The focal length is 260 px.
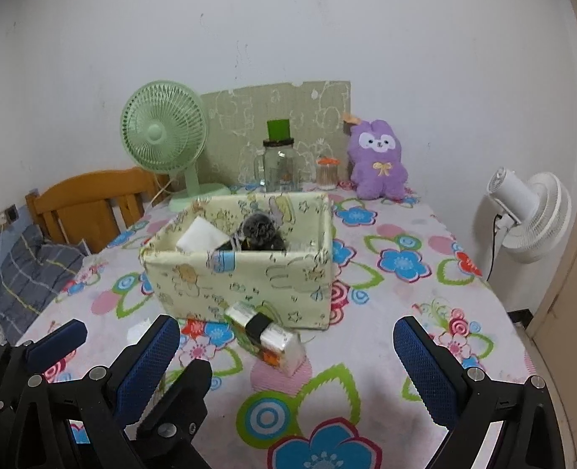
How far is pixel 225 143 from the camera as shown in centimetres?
69.1

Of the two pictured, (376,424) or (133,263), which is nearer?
(376,424)

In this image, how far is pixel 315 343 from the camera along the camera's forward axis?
0.798ft

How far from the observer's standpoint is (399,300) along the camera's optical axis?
0.284 metres

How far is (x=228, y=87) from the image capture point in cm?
61.1

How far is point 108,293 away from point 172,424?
0.362m

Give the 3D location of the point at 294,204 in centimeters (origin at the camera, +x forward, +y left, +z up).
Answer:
(34.7, -0.8, 4.1)

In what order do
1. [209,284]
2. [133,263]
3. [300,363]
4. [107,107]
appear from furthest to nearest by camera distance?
1. [107,107]
2. [133,263]
3. [209,284]
4. [300,363]

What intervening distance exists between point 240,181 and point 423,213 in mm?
504

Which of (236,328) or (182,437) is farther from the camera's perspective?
(236,328)

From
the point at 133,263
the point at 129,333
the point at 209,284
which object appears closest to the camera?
the point at 209,284

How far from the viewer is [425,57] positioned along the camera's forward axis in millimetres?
506

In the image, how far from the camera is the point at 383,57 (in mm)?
530

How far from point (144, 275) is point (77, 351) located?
172mm

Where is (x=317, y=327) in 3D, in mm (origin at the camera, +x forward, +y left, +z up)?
(253, -30, -95)

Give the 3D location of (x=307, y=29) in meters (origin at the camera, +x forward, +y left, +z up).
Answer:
(0.516, -0.050, 0.533)

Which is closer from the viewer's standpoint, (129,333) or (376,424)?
(376,424)

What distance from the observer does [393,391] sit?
0.598 feet

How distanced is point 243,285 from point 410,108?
0.643m

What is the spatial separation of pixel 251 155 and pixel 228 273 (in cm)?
54.2

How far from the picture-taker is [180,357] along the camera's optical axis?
232 mm

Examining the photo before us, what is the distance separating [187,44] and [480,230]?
1.095 m

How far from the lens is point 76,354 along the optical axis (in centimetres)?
22.0
